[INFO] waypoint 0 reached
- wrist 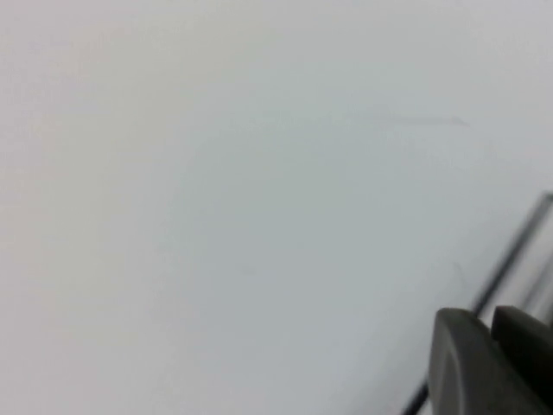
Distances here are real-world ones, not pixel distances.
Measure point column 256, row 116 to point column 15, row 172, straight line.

Approximately 16.7 cm

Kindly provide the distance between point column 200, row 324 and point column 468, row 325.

Approximately 31.2 cm

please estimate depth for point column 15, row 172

Approximately 32.6 cm

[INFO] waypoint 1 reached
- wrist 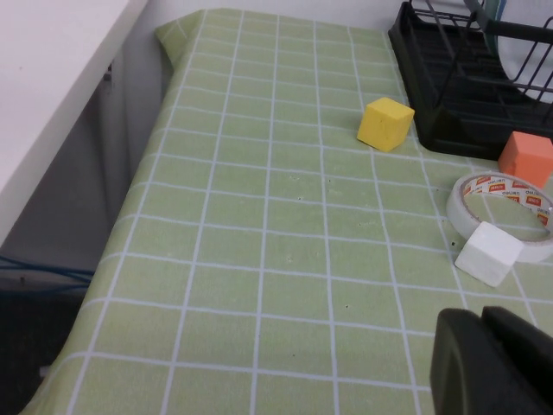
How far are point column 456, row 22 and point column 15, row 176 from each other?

Approximately 66.1 cm

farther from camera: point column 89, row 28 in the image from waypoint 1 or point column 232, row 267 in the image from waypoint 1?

Point column 89, row 28 in the image from waypoint 1

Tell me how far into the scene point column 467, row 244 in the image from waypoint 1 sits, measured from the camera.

Approximately 38.5 cm

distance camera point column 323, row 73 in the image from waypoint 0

Approximately 40.8 cm

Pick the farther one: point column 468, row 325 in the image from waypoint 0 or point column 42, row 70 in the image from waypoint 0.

Point column 42, row 70 in the image from waypoint 0

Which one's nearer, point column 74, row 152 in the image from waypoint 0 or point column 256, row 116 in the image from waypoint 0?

Point column 74, row 152 in the image from waypoint 0

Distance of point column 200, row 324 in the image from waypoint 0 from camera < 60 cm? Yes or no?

Yes

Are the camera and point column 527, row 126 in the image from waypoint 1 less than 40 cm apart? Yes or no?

No

